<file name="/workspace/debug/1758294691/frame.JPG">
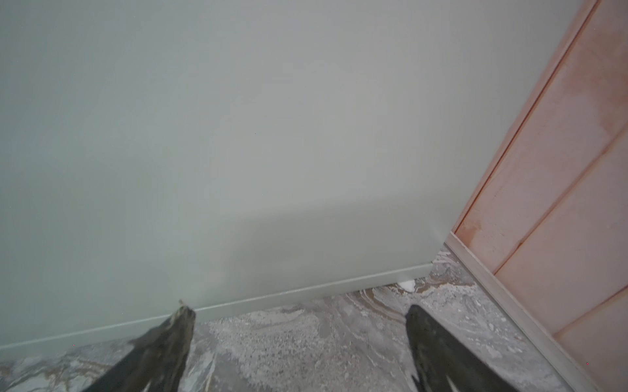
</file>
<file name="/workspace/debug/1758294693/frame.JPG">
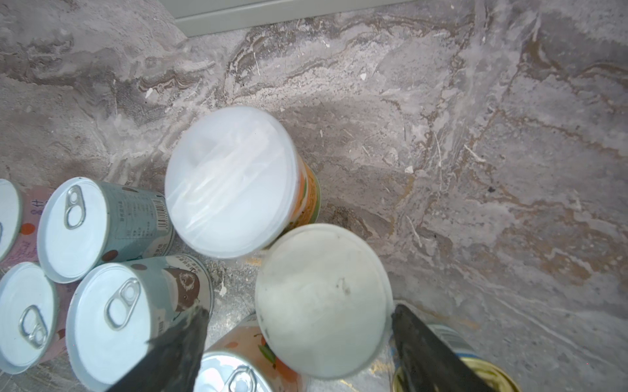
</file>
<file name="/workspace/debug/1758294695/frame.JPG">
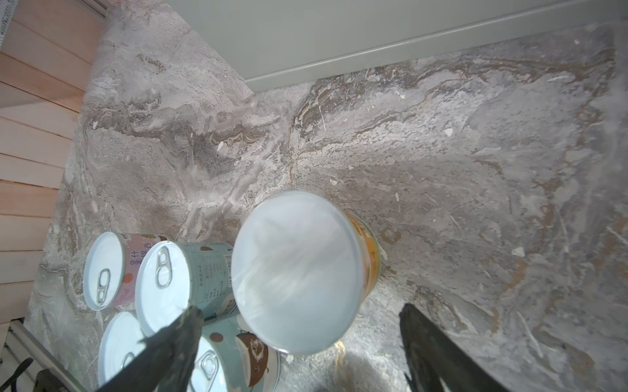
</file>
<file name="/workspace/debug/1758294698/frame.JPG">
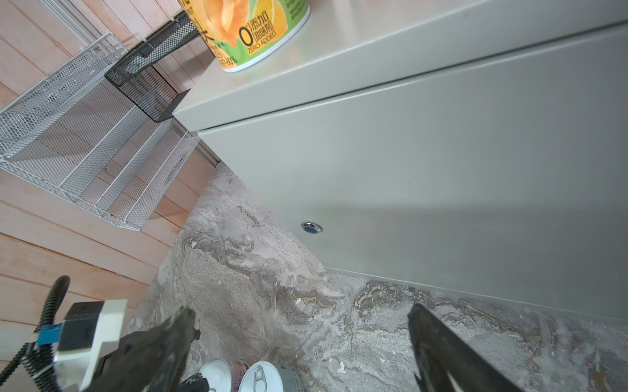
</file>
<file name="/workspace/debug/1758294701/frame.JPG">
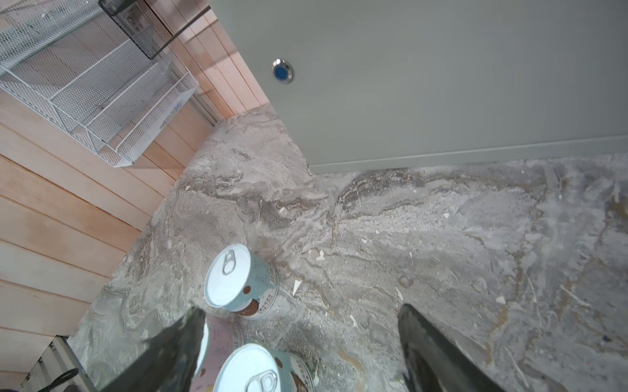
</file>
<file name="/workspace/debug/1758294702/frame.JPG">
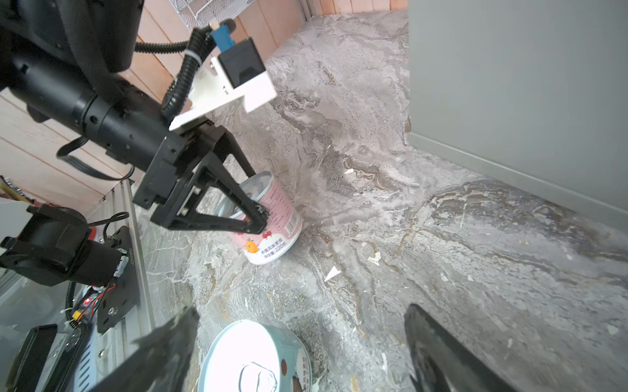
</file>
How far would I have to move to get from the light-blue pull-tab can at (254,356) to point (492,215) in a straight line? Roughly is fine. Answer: 24 cm
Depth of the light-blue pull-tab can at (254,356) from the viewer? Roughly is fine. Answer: 17 cm
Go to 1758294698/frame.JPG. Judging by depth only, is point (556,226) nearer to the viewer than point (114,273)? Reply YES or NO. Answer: YES
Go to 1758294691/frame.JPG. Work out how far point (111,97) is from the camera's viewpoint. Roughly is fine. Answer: 9 cm
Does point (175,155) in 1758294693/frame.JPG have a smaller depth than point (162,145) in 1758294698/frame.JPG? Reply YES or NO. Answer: YES
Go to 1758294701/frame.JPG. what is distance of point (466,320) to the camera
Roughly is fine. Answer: 19 cm
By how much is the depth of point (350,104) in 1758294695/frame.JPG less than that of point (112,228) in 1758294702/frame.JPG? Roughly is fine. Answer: 28 cm
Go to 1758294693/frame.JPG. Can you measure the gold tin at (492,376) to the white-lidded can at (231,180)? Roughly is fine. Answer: 15 cm
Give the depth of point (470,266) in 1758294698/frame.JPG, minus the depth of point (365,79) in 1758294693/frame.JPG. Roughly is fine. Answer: 4 cm
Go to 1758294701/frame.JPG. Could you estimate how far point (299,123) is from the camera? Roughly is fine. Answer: 31 cm
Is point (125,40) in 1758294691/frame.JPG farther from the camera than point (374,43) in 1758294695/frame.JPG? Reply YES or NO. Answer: NO
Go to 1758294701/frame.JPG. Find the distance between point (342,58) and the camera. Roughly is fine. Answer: 22 cm
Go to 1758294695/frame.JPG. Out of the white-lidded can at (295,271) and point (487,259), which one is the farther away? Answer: Point (487,259)
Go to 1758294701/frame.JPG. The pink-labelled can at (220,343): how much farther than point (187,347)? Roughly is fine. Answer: 17 cm
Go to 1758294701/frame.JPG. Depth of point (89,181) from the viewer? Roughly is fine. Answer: 59 cm
